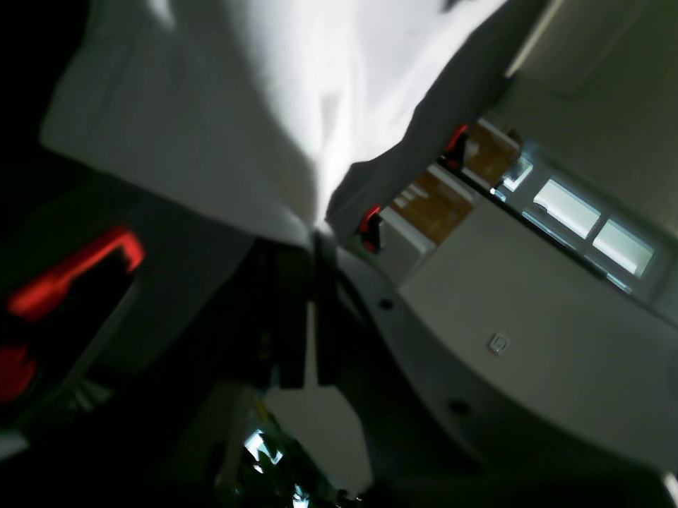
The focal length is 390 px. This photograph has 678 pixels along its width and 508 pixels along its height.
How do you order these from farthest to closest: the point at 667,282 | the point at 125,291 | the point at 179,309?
the point at 667,282 → the point at 179,309 → the point at 125,291

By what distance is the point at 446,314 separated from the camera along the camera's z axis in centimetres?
212.3

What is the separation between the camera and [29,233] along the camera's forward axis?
5.34 inches

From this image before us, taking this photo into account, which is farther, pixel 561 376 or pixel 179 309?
pixel 561 376

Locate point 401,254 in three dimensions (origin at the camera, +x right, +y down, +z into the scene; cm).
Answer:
(29.9, 0.2, 193.4)

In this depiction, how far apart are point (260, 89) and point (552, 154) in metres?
0.821

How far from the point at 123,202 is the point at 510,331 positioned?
89.18 inches

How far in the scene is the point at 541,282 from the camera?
7.626ft

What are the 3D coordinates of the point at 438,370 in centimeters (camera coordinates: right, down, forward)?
(1.6, 1.9, 6.5)

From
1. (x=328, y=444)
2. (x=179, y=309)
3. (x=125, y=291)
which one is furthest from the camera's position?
(x=328, y=444)

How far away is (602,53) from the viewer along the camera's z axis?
638 mm

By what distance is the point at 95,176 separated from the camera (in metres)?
0.143

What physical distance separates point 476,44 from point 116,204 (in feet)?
1.385

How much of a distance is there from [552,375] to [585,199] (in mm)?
1434

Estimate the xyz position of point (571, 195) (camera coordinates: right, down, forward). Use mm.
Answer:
(1632, -412, 2896)

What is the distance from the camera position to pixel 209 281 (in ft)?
0.963

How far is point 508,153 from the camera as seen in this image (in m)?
2.268

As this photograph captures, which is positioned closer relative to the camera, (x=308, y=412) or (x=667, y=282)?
(x=308, y=412)

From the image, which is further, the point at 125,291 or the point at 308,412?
the point at 308,412

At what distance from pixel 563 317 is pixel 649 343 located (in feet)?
1.652

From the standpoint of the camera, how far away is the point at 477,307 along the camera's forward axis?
217.6 cm

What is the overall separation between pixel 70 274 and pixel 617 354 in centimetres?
267.3

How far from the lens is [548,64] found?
0.693m
